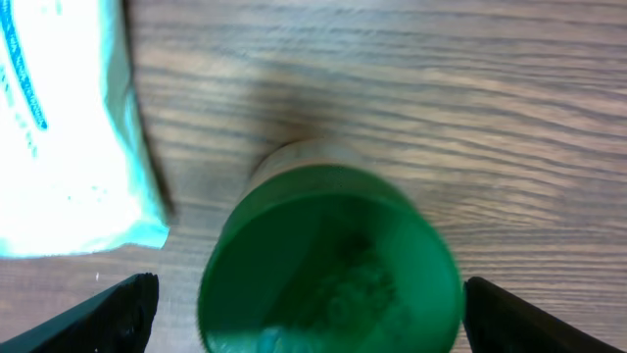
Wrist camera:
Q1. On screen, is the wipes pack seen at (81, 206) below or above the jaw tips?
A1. above

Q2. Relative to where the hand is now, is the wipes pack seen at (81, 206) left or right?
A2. left

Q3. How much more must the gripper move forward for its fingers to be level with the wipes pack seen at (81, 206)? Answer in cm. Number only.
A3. 4.5

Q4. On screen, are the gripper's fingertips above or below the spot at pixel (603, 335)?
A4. above

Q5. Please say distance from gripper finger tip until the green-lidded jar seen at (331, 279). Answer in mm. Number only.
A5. 26

